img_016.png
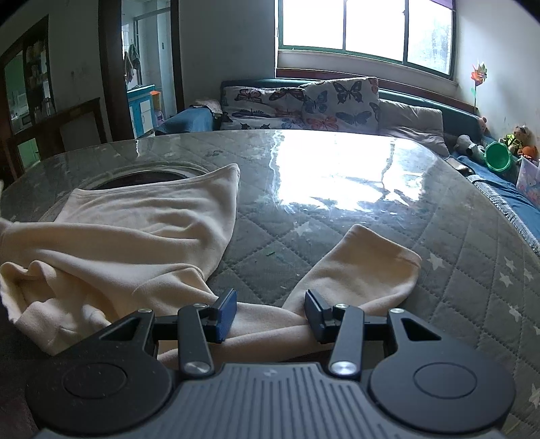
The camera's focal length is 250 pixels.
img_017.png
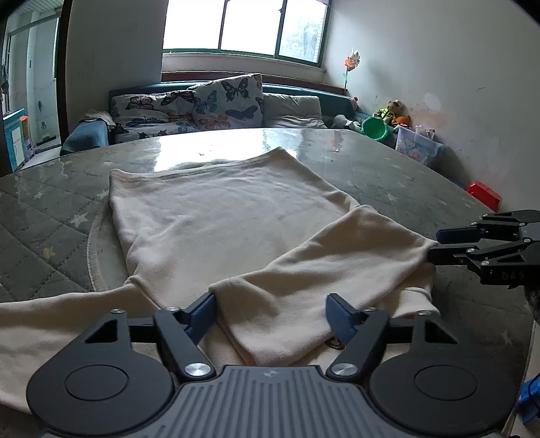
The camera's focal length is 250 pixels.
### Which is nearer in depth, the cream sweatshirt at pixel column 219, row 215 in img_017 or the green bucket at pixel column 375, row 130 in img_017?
The cream sweatshirt

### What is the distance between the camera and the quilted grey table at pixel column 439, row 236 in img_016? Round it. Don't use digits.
Twenty-four centimetres

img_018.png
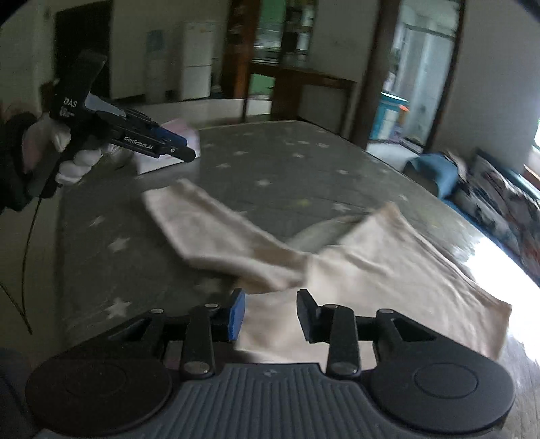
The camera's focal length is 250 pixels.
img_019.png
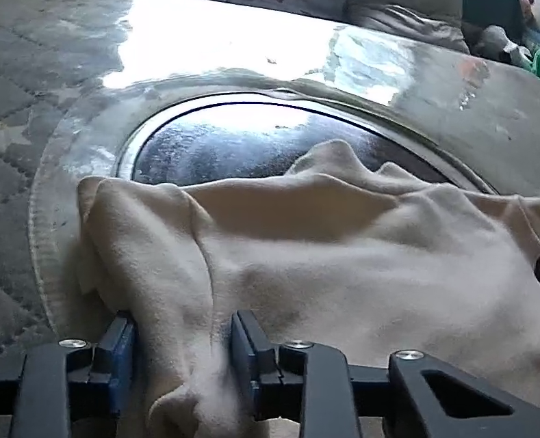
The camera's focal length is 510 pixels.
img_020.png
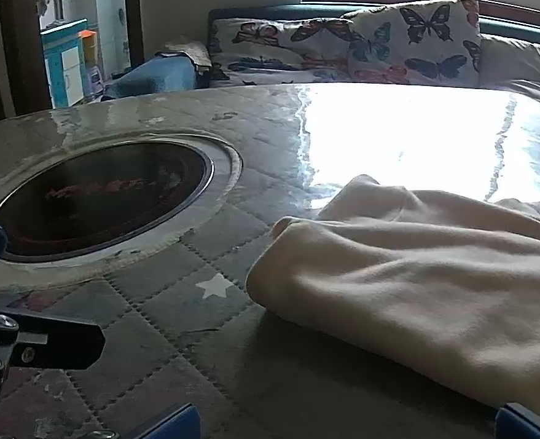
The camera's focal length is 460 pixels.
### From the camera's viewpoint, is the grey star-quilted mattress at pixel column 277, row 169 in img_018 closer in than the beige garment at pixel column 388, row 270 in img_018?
No

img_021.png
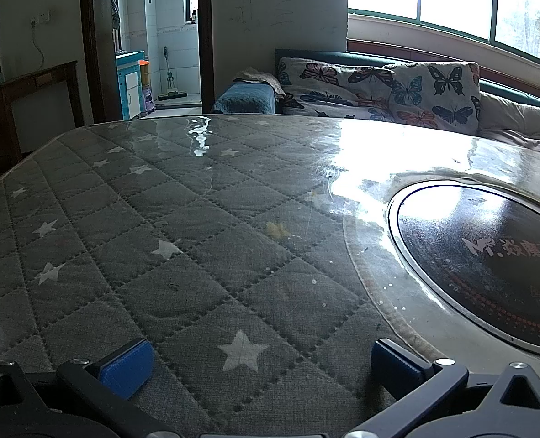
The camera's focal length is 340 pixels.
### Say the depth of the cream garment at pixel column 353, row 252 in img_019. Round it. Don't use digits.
Twenty centimetres

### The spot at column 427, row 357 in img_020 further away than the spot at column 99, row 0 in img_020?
No

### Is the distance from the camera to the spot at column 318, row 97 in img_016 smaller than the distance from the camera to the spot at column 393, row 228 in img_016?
No

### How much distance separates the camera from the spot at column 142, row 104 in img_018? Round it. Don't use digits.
Three hundred forty-eight centimetres

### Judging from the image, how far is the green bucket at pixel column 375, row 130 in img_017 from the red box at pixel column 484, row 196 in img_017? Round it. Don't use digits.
One hundred nineteen centimetres

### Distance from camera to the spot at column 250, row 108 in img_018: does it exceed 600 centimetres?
No

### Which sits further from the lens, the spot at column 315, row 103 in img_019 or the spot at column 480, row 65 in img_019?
The spot at column 480, row 65 in img_019

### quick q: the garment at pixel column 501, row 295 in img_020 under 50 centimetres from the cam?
Yes

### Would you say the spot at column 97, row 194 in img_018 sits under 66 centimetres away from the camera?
Yes

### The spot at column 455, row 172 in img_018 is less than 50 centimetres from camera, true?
No

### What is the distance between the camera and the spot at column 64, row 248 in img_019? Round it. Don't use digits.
Twenty centimetres

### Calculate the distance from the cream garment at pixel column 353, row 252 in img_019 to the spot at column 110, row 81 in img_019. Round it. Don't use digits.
Twenty centimetres

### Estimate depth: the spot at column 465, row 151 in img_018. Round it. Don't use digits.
One hundred forty-one centimetres

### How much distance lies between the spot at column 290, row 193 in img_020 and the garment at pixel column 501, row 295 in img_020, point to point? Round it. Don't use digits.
Twenty centimetres

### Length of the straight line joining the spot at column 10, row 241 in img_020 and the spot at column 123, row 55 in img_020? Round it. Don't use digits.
Four hundred seventy-five centimetres

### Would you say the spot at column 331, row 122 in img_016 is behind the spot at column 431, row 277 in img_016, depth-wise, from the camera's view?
Yes

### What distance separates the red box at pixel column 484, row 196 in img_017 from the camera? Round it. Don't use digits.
One hundred twenty-six centimetres

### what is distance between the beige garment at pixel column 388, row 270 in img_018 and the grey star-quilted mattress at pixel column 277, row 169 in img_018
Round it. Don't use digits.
Twenty-seven centimetres

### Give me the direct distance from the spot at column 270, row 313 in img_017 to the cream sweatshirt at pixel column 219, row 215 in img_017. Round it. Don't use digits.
Fourteen centimetres

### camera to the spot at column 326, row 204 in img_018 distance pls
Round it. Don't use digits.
Thirty-nine centimetres

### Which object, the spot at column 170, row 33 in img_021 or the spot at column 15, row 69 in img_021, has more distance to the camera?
The spot at column 170, row 33 in img_021

